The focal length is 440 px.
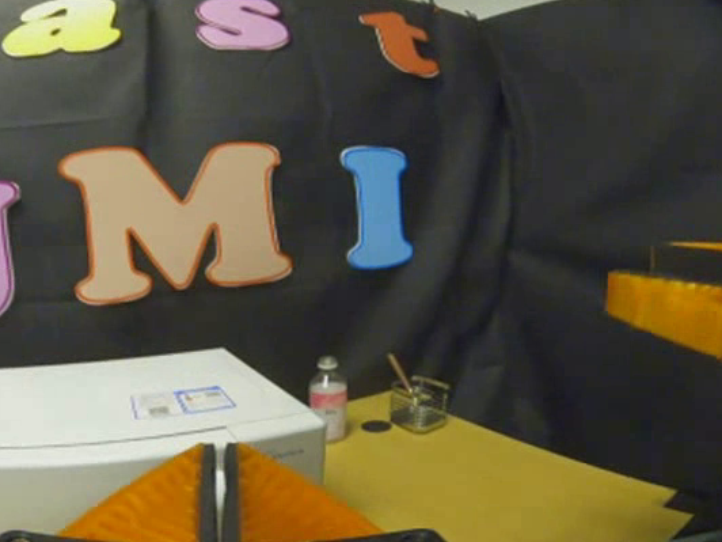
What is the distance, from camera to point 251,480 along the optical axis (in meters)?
0.11

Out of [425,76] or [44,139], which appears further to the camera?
[425,76]

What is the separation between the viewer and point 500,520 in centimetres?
44.8

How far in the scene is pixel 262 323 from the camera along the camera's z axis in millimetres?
721

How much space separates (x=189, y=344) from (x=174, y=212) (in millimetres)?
243

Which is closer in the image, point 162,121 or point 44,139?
point 44,139

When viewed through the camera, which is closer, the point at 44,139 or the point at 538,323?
the point at 44,139

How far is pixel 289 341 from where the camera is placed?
752 mm

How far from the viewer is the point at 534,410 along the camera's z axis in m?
0.86

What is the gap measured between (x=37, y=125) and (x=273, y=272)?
1.552 feet

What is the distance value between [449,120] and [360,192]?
28.0 cm

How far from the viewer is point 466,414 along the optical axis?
81.5 cm

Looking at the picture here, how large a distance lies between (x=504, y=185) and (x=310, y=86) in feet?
1.46

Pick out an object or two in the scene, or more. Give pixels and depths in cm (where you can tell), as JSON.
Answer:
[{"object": "wire basket", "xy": [418, 404]}, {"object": "small bottle", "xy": [327, 397]}, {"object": "tabletop", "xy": [502, 510], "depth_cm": 47.1}, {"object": "microwave oven", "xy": [54, 455]}]

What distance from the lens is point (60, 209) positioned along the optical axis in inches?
20.14

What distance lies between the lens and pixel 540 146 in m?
0.86

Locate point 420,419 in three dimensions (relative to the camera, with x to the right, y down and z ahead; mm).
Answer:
(109, 264, 665)

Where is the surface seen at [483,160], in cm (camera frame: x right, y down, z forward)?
(25.9, -24.3, 82.8)
